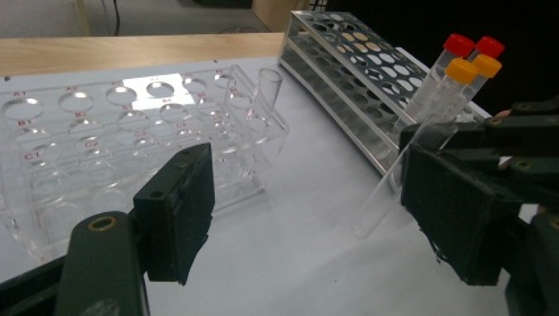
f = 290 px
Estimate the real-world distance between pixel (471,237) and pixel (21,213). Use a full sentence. distance from pixel (471,237) to pixel (21,213) is roughly 0.169 m
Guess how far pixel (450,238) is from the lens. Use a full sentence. In this image, the depth of pixel (450,238) is roughly 0.077 m.
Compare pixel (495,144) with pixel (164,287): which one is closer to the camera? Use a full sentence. Of pixel (495,144) and pixel (164,287), the lower depth value goes to pixel (495,144).
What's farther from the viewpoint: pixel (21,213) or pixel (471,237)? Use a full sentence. Looking at pixel (21,213) and pixel (471,237), the one further back is pixel (21,213).
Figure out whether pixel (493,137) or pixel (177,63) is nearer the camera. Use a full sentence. Of pixel (177,63) and pixel (493,137), nearest the camera position is pixel (493,137).
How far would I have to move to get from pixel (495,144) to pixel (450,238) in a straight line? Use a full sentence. A string stretched from pixel (495,144) to pixel (450,238) would measure 0.106 m.
